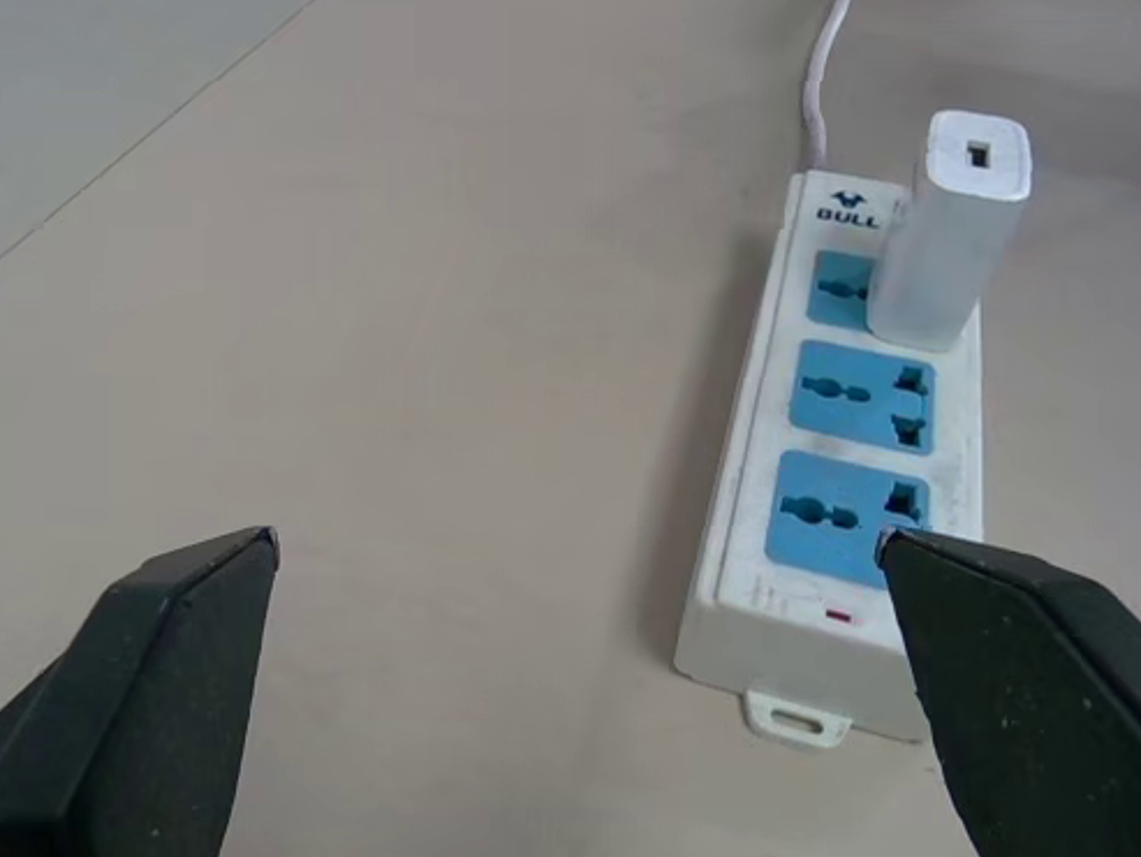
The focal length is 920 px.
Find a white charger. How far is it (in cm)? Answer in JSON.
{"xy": [952, 232], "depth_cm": 21.1}
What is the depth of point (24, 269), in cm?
31.4
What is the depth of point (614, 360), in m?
0.280
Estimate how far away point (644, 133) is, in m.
0.360
